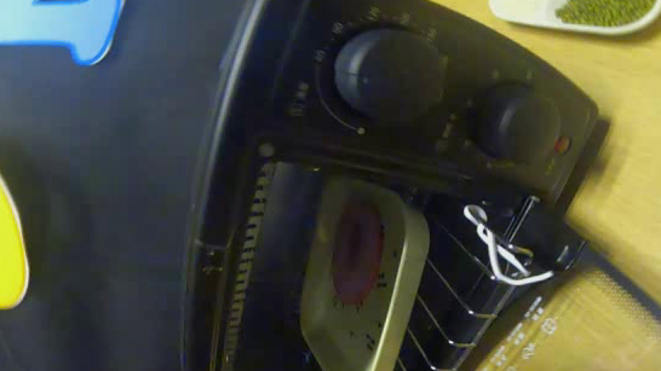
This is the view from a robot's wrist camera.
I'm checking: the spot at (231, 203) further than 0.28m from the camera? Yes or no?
No.
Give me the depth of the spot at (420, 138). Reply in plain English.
The range from the camera to the spot at (420, 138) is 0.147m.
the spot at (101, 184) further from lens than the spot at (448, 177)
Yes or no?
Yes.
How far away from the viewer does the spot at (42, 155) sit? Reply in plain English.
In this image, the depth of the spot at (42, 155) is roughly 0.389m.
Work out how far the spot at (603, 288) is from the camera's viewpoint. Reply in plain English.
The distance between the lens and the spot at (603, 288) is 0.161m.
